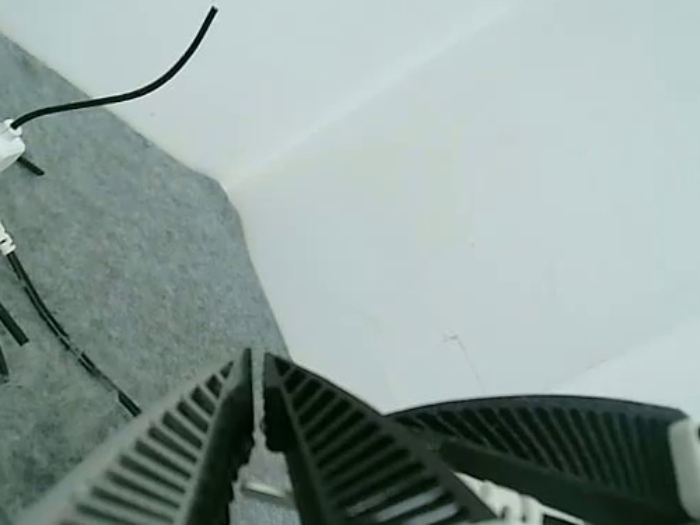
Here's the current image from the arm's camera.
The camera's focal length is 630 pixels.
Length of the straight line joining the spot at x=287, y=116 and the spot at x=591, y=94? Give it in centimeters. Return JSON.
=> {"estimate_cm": 34}
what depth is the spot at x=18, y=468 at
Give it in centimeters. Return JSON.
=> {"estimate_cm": 28}
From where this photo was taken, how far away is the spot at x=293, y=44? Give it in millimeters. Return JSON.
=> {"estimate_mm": 656}
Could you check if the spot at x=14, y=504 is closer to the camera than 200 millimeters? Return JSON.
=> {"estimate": false}
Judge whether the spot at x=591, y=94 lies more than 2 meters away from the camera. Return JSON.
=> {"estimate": false}
